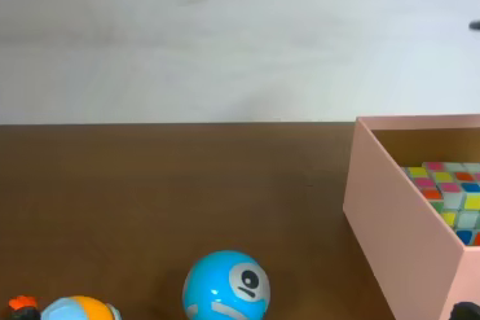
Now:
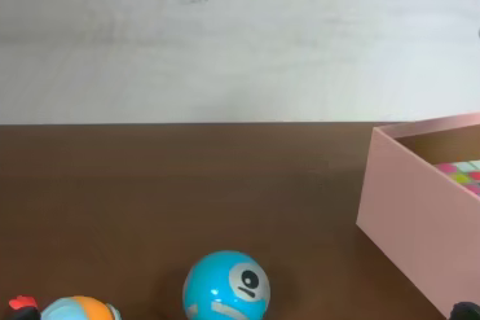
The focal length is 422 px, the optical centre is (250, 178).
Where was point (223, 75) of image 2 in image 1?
[222, 75]
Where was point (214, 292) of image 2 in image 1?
[214, 292]
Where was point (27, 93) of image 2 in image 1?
[26, 93]
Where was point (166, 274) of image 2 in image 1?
[165, 274]
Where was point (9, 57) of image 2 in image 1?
[8, 57]
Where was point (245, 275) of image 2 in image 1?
[245, 275]
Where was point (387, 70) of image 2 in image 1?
[385, 70]
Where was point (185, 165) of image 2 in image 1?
[184, 165]
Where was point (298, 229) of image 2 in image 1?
[297, 230]
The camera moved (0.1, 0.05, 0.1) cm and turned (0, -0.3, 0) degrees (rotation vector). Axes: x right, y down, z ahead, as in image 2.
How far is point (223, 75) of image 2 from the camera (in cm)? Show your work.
Match in image 1: (222, 75)
Lens distortion: small
With the camera's turn undone = (222, 75) rotated by (0, 0.3, 0) degrees = (224, 75)
Disparity in x = 224 - 223 = 1 px, too small to triangulate
Depth ~ 58.5 cm
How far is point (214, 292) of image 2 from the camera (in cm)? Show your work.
Match in image 1: (214, 292)
Lens distortion: small
With the camera's turn undone = (214, 292) rotated by (0, 0.3, 0) degrees = (216, 292)
Disparity in x = 216 - 214 = 2 px, too small to triangulate
Depth ~ 25.9 cm
